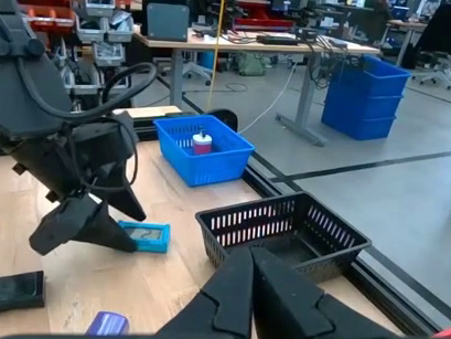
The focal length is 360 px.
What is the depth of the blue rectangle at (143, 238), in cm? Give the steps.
True size ≈ 3.5 cm
Endpoints: (143, 251), (145, 222)
Size in pixels = √((145 − 143)² + (251 − 222)²) = 29 px
Depth = focal length × true size / size in pixels = 360 × 3.5 / 29 = 43.4 cm
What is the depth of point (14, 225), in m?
0.420
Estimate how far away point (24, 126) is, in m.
0.258
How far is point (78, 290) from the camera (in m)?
0.345
